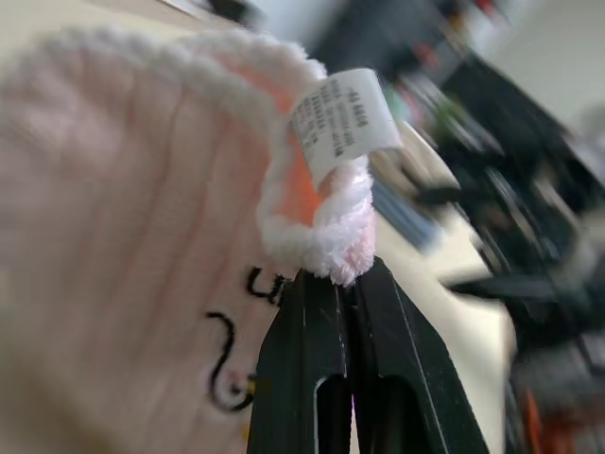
Operator: For this image, determine the depth of the spot at (253, 281).
A: 5.9 cm
B: 10.4 cm
Robot: B: 10.4 cm
Operator: What's the z-distance of the spot at (175, 97) from the camera?
A: 11.0 cm
B: 1.1 cm
C: 2.3 cm
D: 5.0 cm
Robot: A: 11.0 cm
Operator: How much distance lies between the spot at (141, 400) and the spot at (497, 343), point to point?
A: 41.9 cm
B: 91.9 cm
Robot: A: 41.9 cm
Operator: Give me the range from the camera to the spot at (500, 390).
A: 18.8 cm
B: 35.3 cm
Robot: B: 35.3 cm
Operator: Of the spot at (35, 387) and the spot at (363, 237), which one is farther from the camera?
A: the spot at (35, 387)
B: the spot at (363, 237)
Robot: A: the spot at (35, 387)
